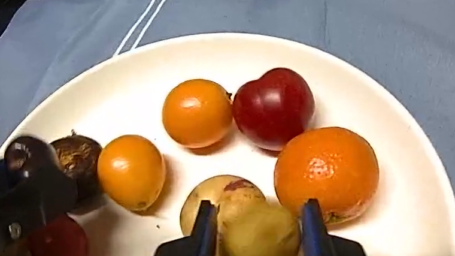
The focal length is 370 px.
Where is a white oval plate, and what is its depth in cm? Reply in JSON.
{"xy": [410, 231], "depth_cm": 14.6}
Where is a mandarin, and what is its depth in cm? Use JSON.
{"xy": [330, 166], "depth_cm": 14.2}
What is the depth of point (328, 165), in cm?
14.2
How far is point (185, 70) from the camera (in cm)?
22.8
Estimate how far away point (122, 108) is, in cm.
22.5
